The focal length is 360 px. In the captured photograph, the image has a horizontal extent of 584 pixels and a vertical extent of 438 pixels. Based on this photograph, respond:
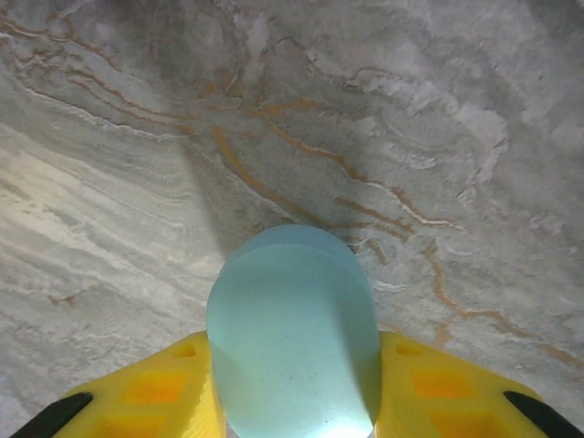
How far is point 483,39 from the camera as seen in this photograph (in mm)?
81

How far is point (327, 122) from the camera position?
0.093m

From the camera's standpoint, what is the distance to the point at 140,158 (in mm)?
109

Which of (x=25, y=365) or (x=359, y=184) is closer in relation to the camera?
(x=359, y=184)

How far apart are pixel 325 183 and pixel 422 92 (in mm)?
33

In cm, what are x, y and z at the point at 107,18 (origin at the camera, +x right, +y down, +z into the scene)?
(-5.2, -5.6, 9.9)

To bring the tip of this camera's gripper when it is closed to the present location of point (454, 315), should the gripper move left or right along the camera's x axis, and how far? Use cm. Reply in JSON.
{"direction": "right", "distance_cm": 4.4}

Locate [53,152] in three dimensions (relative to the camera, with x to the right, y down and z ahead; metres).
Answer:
(-0.078, -0.022, 0.115)

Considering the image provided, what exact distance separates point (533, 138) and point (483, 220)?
0.022 meters

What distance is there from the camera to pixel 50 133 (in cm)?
11.4

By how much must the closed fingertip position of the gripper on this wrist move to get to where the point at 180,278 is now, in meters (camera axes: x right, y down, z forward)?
(-0.038, -0.016, 0.024)

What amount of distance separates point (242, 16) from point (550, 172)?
86mm

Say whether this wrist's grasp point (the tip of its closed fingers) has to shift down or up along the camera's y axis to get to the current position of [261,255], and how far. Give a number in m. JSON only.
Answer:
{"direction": "up", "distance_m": 0.027}

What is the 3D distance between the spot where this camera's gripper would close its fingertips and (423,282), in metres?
0.040

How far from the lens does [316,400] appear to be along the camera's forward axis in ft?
0.267

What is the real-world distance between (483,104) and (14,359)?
193mm

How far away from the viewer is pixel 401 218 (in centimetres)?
9.6

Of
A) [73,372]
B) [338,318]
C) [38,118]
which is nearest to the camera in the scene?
[338,318]

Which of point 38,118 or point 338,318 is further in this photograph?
point 38,118

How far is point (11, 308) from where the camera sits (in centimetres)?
13.9

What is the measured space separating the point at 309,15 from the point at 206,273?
0.261 feet

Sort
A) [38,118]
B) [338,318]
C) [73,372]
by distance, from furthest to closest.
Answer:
[73,372]
[38,118]
[338,318]

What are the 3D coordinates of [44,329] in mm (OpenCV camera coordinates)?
(-98, 43, 138)

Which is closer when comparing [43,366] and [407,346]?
[407,346]

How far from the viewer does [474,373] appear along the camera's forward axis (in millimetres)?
71

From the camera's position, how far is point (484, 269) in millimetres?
94

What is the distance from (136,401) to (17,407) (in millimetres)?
131
